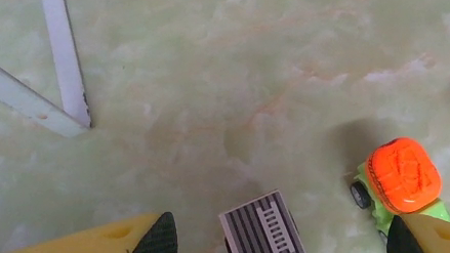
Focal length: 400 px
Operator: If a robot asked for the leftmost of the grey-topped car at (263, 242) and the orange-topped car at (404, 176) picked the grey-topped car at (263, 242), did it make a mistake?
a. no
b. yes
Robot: a
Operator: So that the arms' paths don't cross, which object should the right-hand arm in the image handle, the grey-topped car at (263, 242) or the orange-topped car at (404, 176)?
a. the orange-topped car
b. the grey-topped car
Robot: a
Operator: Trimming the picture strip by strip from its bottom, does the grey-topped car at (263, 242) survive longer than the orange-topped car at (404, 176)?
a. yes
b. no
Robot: b
